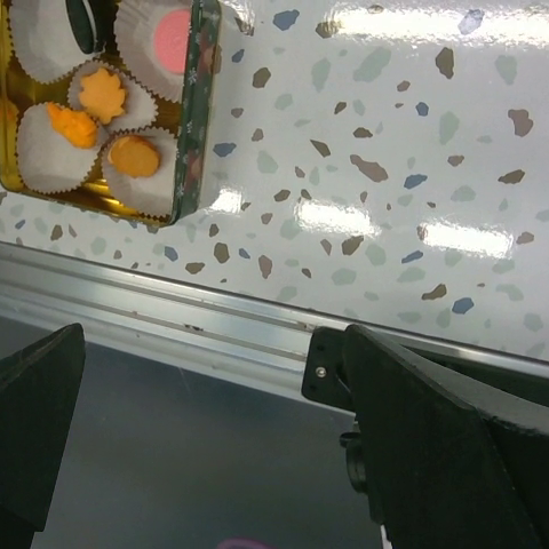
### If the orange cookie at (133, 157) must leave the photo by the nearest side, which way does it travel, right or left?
left

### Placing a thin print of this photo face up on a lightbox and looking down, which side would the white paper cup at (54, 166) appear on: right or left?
left

